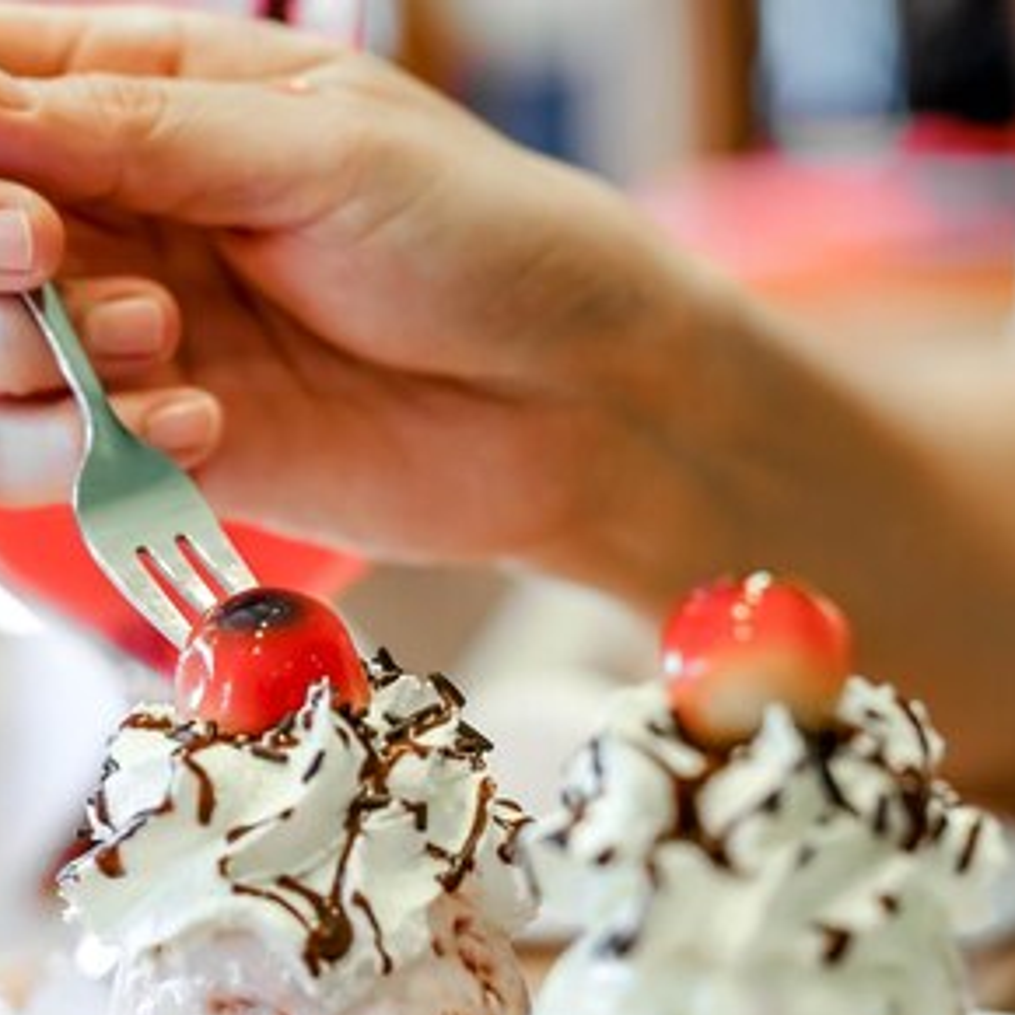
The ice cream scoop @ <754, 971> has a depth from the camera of 55cm.
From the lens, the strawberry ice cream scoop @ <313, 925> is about 60cm away.
